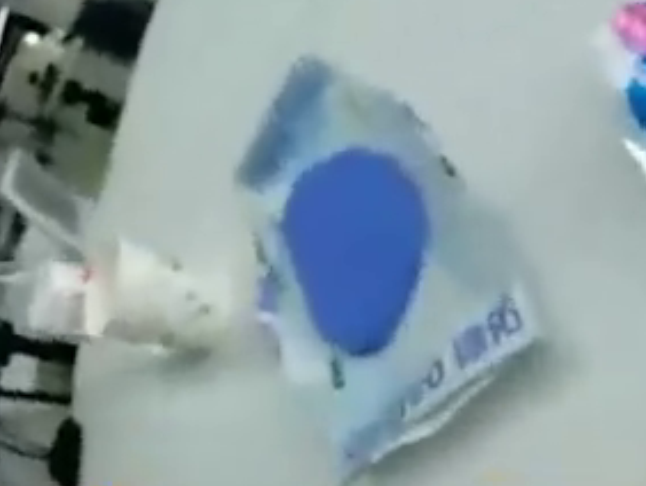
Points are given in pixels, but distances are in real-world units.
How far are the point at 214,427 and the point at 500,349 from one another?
0.210 meters

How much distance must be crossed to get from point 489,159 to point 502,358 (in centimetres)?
8.6

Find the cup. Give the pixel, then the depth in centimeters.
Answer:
(159, 299), 27.0 centimeters

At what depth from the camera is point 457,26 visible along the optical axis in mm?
220

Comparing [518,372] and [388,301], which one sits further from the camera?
[388,301]

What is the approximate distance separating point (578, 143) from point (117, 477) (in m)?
0.455

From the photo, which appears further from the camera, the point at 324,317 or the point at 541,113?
the point at 324,317

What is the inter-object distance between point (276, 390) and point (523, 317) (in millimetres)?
152

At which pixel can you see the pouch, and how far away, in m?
(376, 264), 0.206 m

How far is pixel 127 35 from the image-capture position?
9.539 ft

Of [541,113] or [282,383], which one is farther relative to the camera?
[282,383]

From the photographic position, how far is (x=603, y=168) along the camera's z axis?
148 mm

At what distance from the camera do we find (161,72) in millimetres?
646

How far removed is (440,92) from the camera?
21.8 centimetres

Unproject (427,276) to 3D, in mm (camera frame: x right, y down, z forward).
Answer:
(42, 13, 190)

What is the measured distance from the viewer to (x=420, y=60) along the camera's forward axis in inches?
9.23

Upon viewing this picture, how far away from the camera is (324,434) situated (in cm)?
21.4

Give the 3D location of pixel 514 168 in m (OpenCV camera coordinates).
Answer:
(0.074, -0.030, 0.177)

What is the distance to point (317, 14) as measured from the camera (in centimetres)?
33.1
